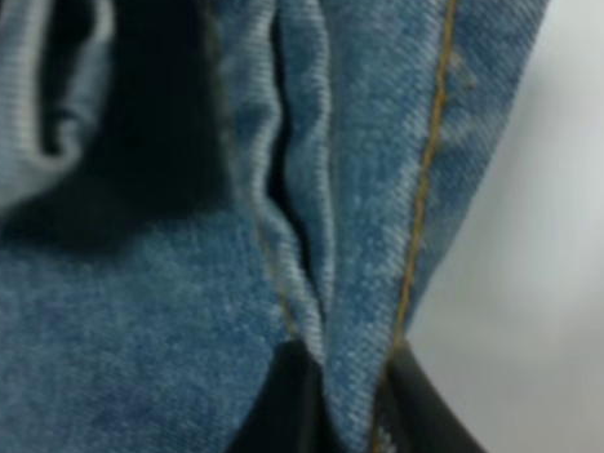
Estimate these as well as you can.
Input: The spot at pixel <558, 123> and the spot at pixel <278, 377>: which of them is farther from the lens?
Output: the spot at pixel <558, 123>
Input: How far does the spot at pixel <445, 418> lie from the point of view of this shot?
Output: approximately 3.9 in
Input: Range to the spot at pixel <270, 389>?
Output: approximately 4.1 in
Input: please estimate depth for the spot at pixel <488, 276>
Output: approximately 10.2 in
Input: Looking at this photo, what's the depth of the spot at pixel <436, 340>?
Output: approximately 10.2 in
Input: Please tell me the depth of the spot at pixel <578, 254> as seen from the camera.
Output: approximately 10.5 in
